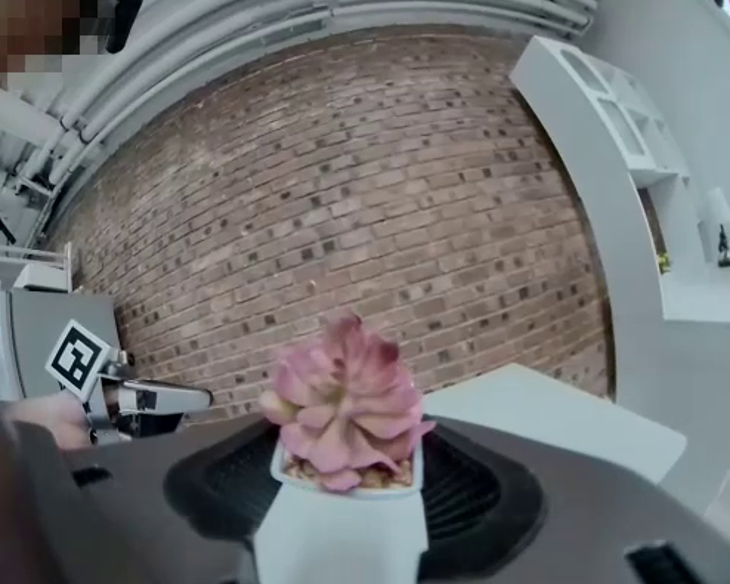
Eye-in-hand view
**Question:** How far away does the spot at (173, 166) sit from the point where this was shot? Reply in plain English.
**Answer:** 77.9 centimeters from the camera.

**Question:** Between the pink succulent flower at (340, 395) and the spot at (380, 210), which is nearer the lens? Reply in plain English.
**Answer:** The pink succulent flower at (340, 395) is nearer the lens.

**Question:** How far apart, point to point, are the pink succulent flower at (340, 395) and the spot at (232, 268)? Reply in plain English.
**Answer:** My estimate is 83.2 centimeters.

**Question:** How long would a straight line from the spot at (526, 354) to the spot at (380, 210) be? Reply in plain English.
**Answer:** I get 74.6 centimeters.

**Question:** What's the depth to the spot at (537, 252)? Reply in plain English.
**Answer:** It's roughly 73.2 centimeters from the lens.

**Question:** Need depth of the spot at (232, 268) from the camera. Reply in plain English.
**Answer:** Its depth is about 74.6 centimeters.

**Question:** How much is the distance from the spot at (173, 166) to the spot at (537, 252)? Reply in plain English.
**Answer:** ~161.7 centimeters

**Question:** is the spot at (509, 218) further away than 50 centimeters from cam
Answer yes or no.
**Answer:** yes

